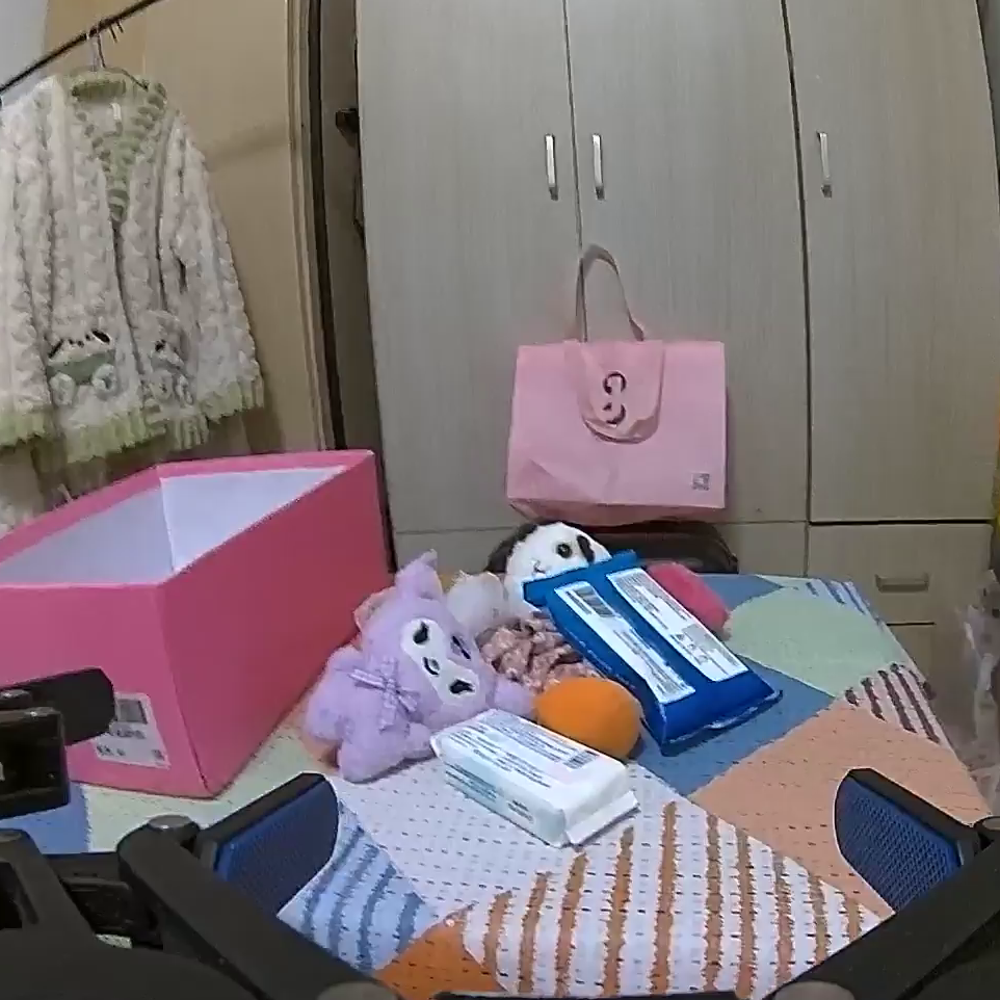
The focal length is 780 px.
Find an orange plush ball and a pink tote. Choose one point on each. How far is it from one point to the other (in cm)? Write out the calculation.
Orange plush ball: at (593, 711), depth ≈ 35.2 cm
Pink tote: at (615, 425), depth ≈ 110.8 cm
Difference across the image ≈ 31.5 cm
Depth difference = 110.8 - 35.2 = 75.6 cm
Total distance = √(difference across the image² + depth difference²) = √(31.5² + 75.6²) = 81.9 cm
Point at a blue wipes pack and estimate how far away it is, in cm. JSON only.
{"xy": [627, 627], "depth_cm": 41.4}
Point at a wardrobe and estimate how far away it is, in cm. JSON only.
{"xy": [737, 87], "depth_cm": 100.5}
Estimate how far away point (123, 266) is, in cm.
100.6
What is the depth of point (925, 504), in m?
1.229
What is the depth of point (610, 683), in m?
0.364
